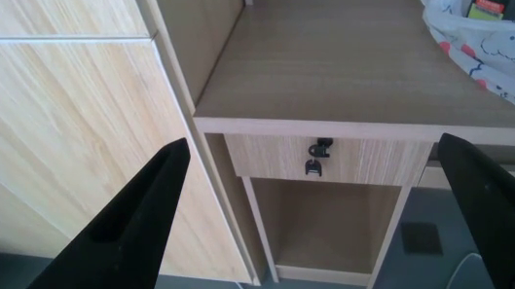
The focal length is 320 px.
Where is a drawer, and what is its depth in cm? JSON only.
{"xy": [378, 162], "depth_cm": 44.0}
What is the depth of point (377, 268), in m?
0.743
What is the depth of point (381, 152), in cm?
42.3
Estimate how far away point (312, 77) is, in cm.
43.2
